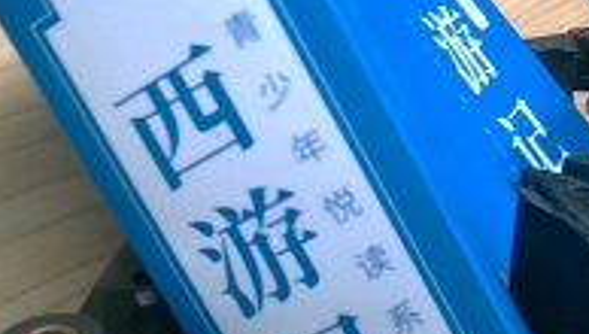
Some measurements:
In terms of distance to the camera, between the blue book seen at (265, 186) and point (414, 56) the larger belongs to point (414, 56).
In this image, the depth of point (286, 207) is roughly 69 mm.
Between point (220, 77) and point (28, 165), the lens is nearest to point (220, 77).
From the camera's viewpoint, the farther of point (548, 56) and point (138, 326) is point (548, 56).
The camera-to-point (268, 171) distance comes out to 68 mm.
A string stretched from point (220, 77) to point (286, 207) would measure 15 mm.
